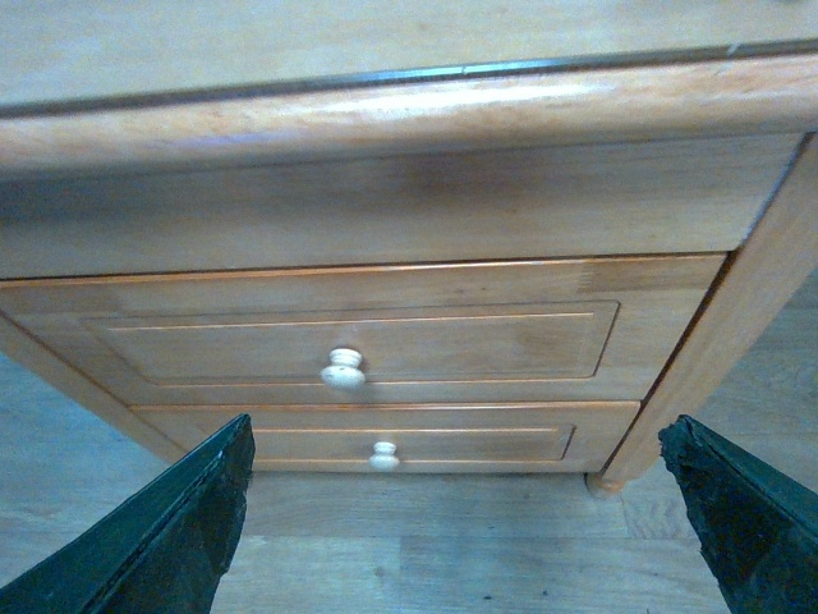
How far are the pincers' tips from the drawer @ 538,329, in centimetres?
Around 17.1 centimetres.
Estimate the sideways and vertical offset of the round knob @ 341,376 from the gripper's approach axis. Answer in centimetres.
Left: 4.5 centimetres and down: 9.7 centimetres.
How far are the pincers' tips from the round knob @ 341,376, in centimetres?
Around 17.9 centimetres.
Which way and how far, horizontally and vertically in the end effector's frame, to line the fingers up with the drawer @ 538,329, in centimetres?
Right: 5.8 centimetres and down: 6.8 centimetres.
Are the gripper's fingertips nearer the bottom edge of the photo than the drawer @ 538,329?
Yes.
